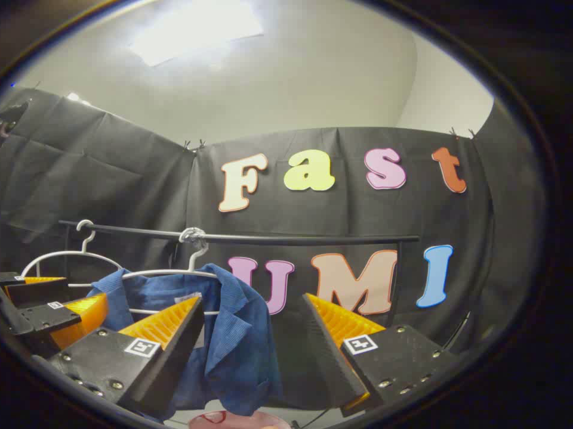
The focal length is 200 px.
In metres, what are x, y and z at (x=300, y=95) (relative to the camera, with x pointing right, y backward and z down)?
(0.133, -0.995, -0.862)

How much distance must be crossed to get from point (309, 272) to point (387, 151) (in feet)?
2.414

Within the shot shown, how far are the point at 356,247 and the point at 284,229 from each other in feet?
1.012

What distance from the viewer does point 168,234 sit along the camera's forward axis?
316 mm

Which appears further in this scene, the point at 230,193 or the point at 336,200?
the point at 230,193

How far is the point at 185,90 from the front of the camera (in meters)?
0.943

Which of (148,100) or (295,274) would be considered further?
(148,100)

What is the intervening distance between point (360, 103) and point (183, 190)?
4.182 ft

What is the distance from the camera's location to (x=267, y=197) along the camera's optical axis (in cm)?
88.1

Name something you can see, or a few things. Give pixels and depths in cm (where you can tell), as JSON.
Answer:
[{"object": "hanger", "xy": [80, 252]}, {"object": "rail", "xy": [285, 239], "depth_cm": 35.6}]

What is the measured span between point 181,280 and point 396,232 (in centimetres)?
74.7

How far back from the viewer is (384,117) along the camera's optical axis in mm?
919

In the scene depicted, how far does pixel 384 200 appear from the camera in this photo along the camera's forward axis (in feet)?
2.403

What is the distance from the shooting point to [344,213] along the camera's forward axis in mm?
757

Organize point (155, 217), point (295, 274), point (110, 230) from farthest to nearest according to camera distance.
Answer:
point (155, 217), point (295, 274), point (110, 230)

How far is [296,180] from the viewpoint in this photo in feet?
2.853

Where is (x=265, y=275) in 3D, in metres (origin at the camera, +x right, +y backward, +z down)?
(-0.081, -0.749, 0.287)

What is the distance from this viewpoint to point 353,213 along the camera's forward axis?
0.751m
